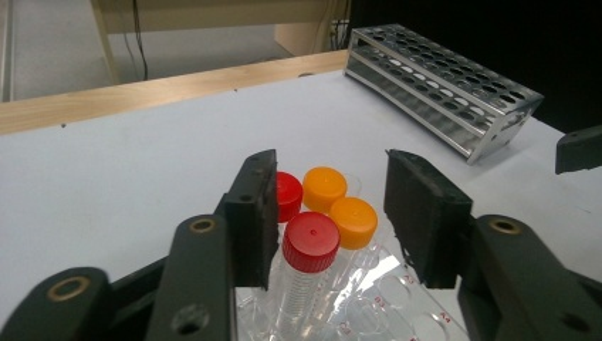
I'm wondering how far the red-capped tube at [311, 242] is from the spot at [137, 257].
=> The spot at [137, 257] and the red-capped tube at [311, 242] sit about 178 millimetres from each other.
Next: the spot at [247, 108] or the red-capped tube at [311, 242], which is closer to the camera?
=> The nearer to the camera, of the spot at [247, 108] and the red-capped tube at [311, 242], is the red-capped tube at [311, 242].
Estimate how far from the lens the spot at [351, 98] is.
=> In camera coordinates, the spot at [351, 98] has a depth of 449 millimetres.
Which lies at the greater depth: the spot at [244, 101] or the spot at [68, 27]?
=> From the camera's viewpoint, the farther of the spot at [244, 101] and the spot at [68, 27] is the spot at [68, 27].
